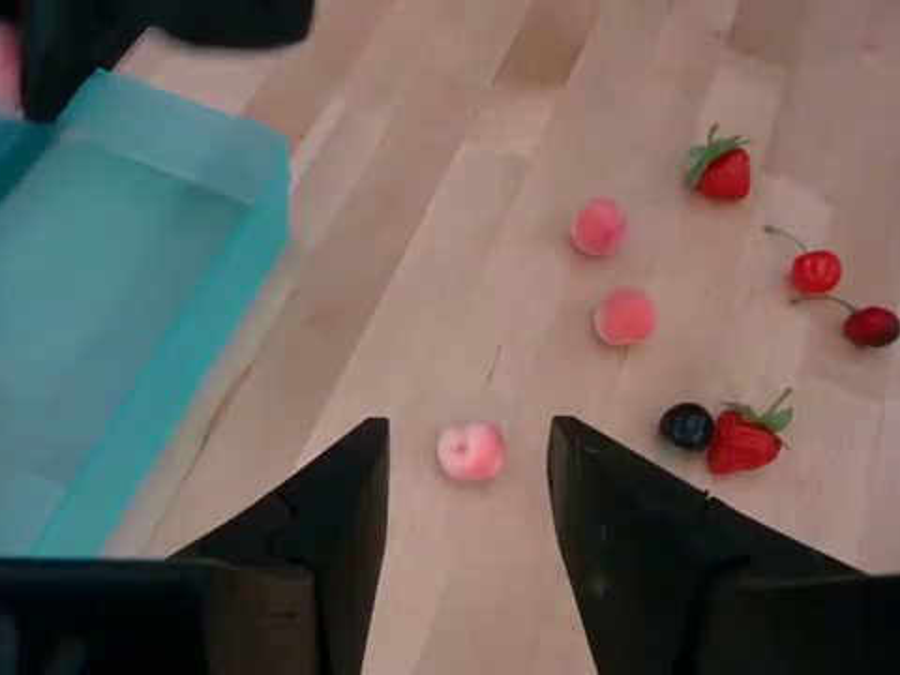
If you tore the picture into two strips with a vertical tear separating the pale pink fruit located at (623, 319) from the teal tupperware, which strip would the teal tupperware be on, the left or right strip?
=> Left.
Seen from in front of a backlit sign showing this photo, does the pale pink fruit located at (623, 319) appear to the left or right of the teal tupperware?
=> Right.
